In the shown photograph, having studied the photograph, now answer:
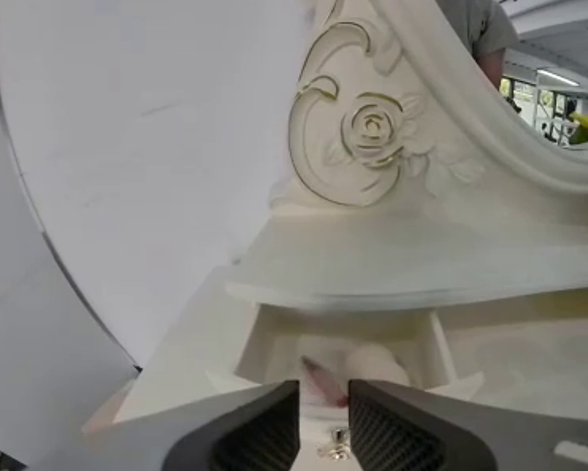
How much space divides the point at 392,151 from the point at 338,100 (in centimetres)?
7.0

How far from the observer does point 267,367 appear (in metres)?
0.183

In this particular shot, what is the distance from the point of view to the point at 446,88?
0.586 ft

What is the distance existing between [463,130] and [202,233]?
1.384 feet

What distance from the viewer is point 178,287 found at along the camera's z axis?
53.0cm

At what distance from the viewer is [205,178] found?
378mm

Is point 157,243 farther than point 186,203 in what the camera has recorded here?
Yes

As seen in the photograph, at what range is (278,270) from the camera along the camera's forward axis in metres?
0.194

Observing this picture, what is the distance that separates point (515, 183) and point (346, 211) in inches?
7.94

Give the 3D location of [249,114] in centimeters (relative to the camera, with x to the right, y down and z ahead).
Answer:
(-6.2, -16.4, 31.3)

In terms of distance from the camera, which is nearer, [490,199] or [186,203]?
[490,199]

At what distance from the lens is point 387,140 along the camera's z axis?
20.6cm

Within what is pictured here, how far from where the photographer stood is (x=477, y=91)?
0.169m

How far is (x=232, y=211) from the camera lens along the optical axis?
0.393 meters

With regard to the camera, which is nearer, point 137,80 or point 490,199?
point 490,199

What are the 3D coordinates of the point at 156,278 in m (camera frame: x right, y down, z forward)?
(-0.335, 0.096, 0.538)

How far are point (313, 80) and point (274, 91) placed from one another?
96mm

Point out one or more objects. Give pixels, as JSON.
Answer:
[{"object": "pink stick", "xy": [320, 379]}]
